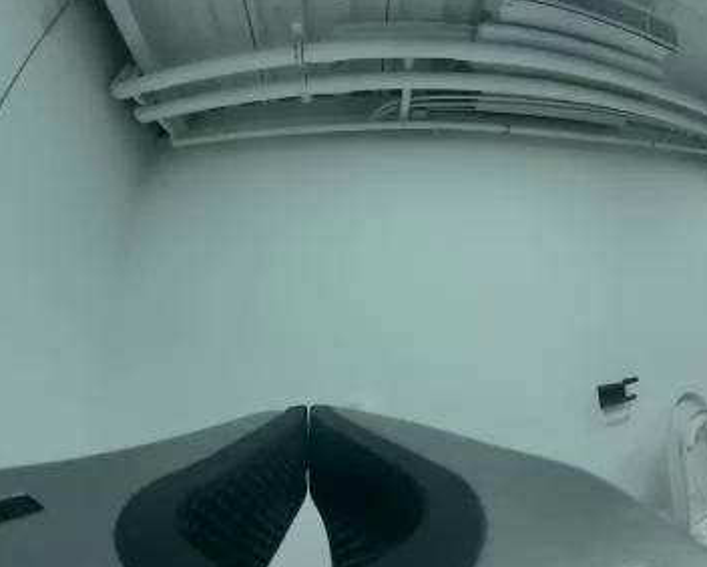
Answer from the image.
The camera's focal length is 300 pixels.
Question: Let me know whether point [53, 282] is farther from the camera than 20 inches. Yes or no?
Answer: yes

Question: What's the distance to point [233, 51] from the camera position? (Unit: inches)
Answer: approx. 54.0 inches

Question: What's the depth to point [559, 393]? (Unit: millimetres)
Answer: approx. 1174 millimetres

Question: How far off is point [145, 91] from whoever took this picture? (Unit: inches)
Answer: approx. 43.8 inches

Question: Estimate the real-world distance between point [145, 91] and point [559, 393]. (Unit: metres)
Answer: approx. 2.378 metres

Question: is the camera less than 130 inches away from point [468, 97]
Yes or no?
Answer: yes

